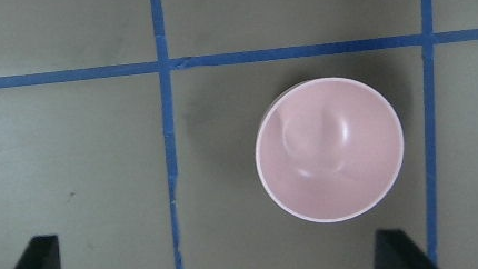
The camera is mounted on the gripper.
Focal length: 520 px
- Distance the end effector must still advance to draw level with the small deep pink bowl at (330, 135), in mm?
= 306
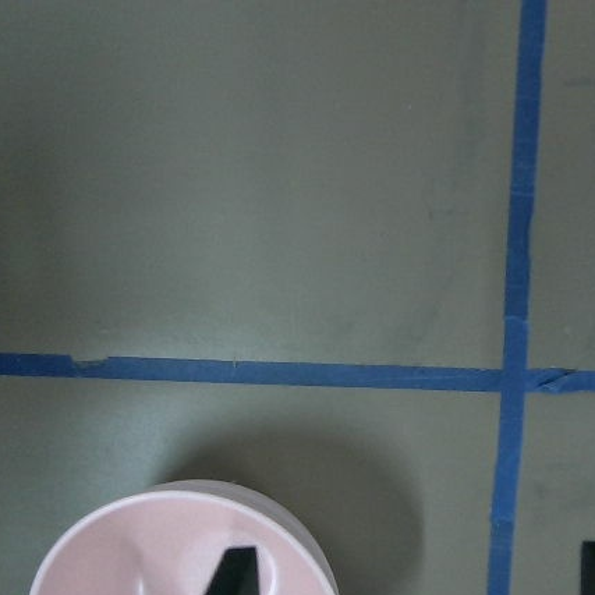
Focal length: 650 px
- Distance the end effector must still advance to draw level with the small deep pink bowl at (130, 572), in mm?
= 114
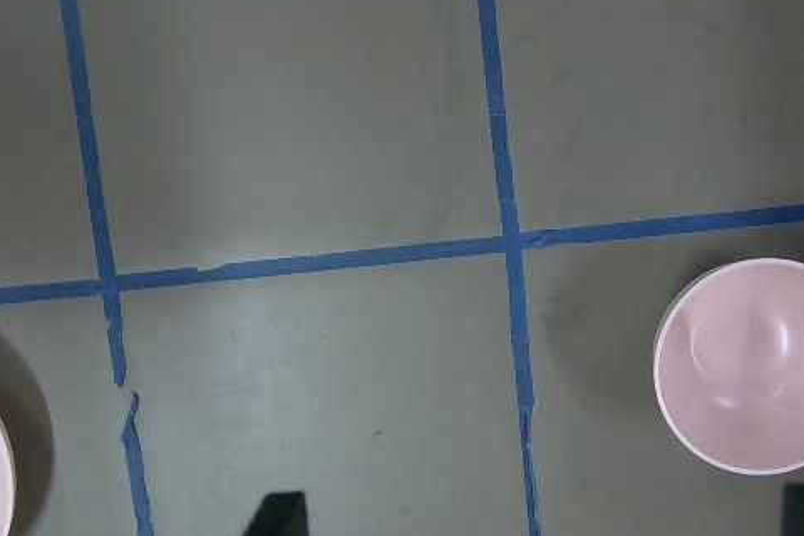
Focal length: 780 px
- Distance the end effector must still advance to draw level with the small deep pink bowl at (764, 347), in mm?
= 311
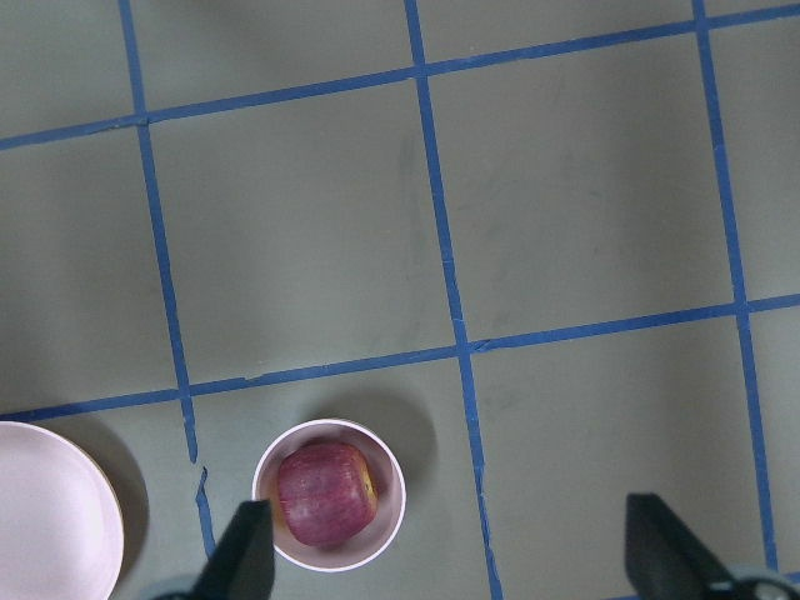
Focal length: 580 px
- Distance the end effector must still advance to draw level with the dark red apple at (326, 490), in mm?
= 265
